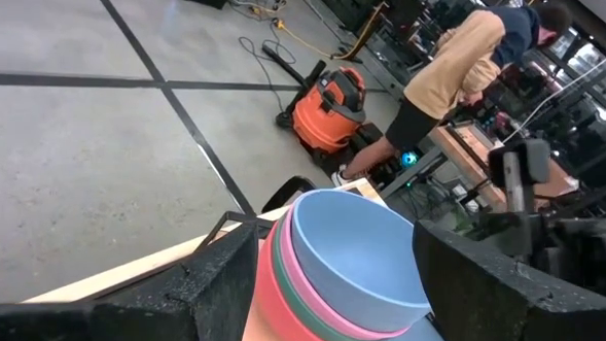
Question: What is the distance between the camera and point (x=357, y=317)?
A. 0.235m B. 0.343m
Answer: A.

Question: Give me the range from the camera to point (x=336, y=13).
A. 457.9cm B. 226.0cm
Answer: A.

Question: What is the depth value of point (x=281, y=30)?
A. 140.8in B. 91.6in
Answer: A.

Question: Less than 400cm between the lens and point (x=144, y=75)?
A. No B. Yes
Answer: B.

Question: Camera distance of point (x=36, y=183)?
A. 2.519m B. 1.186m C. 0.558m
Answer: B.

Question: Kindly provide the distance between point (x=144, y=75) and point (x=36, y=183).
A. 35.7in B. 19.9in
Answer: A.

